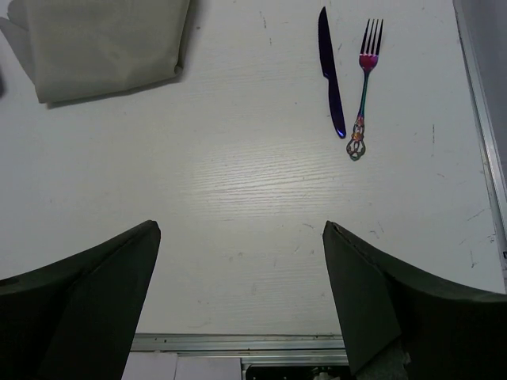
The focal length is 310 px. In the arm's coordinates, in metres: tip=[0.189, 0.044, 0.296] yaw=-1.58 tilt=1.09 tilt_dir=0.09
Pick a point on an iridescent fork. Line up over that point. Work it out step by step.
Iridescent fork: at (368, 61)
Spot straight below the gripper: (288, 247)
Offset right in the picture ≈ 0.121 m
Offset up in the picture ≈ 0.265 m
Picture right, in the arm's axes = (cos(yaw), sin(yaw)) = (cos(-1.58), sin(-1.58)) = (-0.009, -1.000)
Picture up, in the arm's axes = (-sin(yaw), cos(yaw)) = (1.000, -0.009)
Move = offset right × picture right + offset up × picture up = 0.121 × (-0.009, -1.000) + 0.265 × (1.000, -0.009) = (0.264, -0.123) m
New position = tip + move = (0.189, 0.044) + (0.264, -0.123) = (0.453, -0.079) m
Distance to move = √(0.264² + (-0.123)²) = 0.291 m
Lined up before moving (within 0.02 m)? 0.291 ≥ 0.02, so no
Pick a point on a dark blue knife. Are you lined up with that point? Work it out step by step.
Dark blue knife: at (330, 70)
Spot straight below the gripper: (288, 247)
Offset right in the picture ≈ 0.067 m
Offset up in the picture ≈ 0.257 m
Picture right, in the arm's axes = (cos(yaw), sin(yaw)) = (cos(-1.58), sin(-1.58)) = (-0.009, -1.000)
Picture up, in the arm's axes = (-sin(yaw), cos(yaw)) = (1.000, -0.009)
Move = offset right × picture right + offset up × picture up = 0.067 × (-0.009, -1.000) + 0.257 × (1.000, -0.009) = (0.256, -0.069) m
New position = tip + move = (0.189, 0.044) + (0.256, -0.069) = (0.445, -0.025) m
Distance to move = √(0.256² + (-0.069)²) = 0.265 m
Lined up (within 0.02 m)? 0.265 ≥ 0.02, so no
